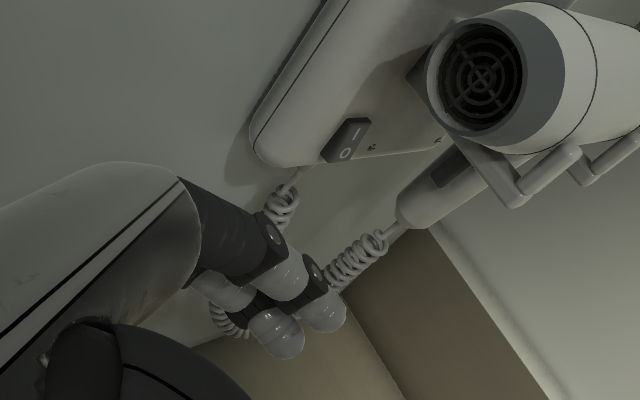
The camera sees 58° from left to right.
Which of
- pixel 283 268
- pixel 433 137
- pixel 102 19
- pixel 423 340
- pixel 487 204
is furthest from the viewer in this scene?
pixel 423 340

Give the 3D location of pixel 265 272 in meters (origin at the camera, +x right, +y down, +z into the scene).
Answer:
(-0.022, 0.029, 0.232)

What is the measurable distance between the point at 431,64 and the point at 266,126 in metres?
0.096

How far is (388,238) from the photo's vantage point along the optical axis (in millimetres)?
699

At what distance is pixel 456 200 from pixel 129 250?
0.252m

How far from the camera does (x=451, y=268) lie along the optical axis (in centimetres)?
67.0

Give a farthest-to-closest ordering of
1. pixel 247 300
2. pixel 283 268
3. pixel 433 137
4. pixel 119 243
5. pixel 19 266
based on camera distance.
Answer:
1. pixel 433 137
2. pixel 247 300
3. pixel 283 268
4. pixel 119 243
5. pixel 19 266

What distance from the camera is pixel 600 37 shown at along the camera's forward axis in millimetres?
241

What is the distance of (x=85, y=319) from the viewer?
105 mm

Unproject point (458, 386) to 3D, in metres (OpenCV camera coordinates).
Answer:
(0.163, 0.220, 0.685)

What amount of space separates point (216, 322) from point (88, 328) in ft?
1.180

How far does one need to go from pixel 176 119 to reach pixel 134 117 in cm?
2.3

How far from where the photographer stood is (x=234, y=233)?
0.199 m

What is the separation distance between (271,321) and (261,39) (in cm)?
13.0

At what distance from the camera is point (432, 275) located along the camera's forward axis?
0.690 m

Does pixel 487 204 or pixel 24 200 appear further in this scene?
pixel 487 204

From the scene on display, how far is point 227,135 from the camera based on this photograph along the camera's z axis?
0.320 meters

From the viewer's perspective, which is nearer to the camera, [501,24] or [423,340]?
[501,24]

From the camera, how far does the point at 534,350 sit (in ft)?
2.119

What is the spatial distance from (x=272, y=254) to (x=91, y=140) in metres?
0.106

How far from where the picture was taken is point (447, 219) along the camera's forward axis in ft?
2.302

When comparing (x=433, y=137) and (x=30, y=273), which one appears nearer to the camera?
(x=30, y=273)

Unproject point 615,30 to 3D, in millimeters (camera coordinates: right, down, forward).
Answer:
(135, -78, 266)
